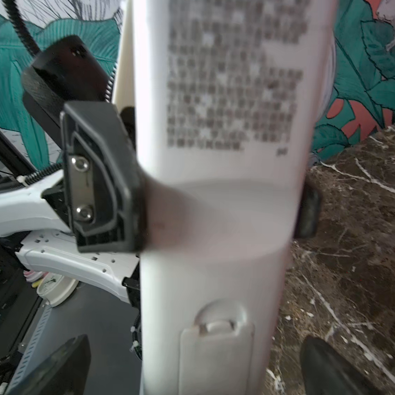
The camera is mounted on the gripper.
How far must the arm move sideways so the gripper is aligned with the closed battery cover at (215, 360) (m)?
0.009 m to the right, approximately.

